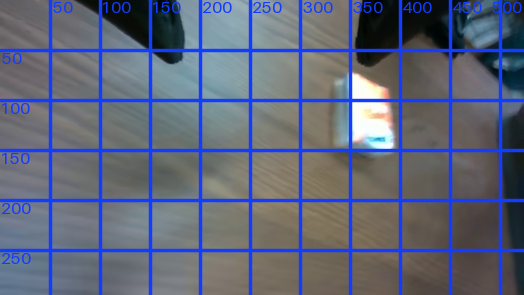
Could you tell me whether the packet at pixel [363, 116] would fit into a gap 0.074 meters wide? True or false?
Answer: True.
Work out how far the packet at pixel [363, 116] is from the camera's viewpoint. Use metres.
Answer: 0.240
